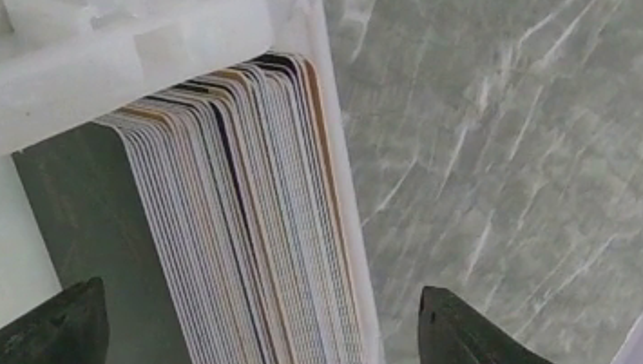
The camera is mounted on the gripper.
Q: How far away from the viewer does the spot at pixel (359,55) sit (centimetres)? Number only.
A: 22.2
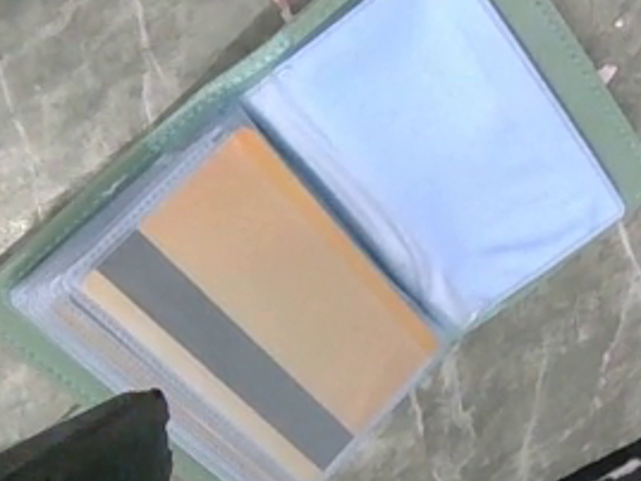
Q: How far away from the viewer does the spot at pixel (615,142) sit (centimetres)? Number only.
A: 27.8
